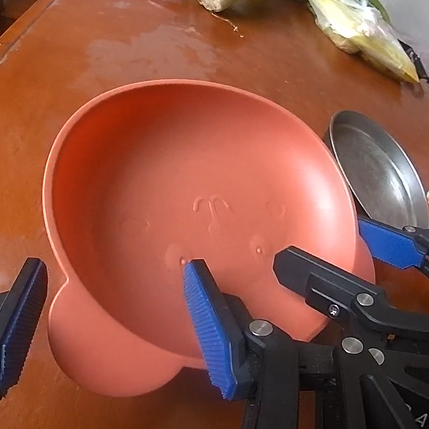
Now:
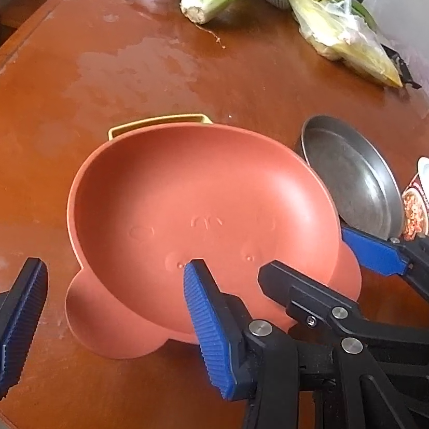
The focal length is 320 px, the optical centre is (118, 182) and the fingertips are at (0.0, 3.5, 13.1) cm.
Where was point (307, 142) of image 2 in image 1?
[335, 140]
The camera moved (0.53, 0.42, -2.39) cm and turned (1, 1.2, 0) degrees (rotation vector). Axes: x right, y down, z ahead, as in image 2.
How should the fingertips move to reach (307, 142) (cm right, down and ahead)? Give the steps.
In image 1: (335, 140)
Lens distortion: too large to triangulate
Depth by eye ≈ 25.6 cm
Right of the camera ≈ 17.4 cm
Down from the camera ≈ -3.7 cm
From the fingertips = (right, down, depth) - fingertips = (17.4, -3.7, 25.6) - (0.0, 3.5, 13.1) = (17.4, -7.2, 12.5) cm
Between the fingers? no
